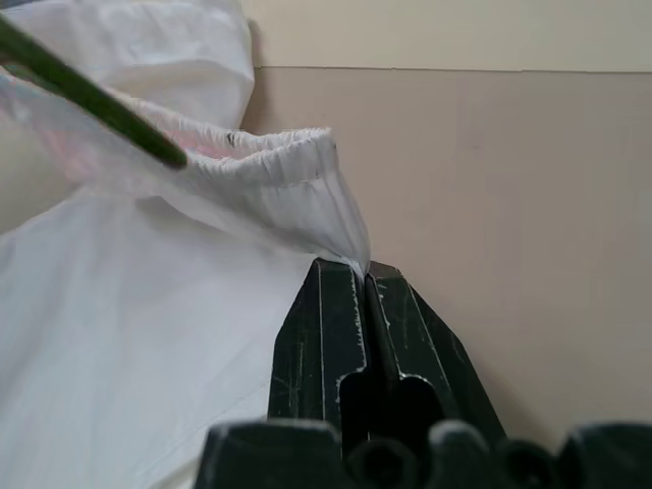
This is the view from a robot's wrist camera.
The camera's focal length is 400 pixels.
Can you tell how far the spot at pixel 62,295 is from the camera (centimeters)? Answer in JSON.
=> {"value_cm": 20.9}
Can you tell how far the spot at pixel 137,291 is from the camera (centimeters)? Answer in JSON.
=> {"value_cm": 19.0}
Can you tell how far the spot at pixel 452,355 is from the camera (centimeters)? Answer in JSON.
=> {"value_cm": 6.1}
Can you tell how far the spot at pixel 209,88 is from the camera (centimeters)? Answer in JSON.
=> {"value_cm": 24.6}
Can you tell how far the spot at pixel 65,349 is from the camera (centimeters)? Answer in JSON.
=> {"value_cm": 18.5}
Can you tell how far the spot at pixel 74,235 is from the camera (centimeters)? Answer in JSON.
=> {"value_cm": 23.7}
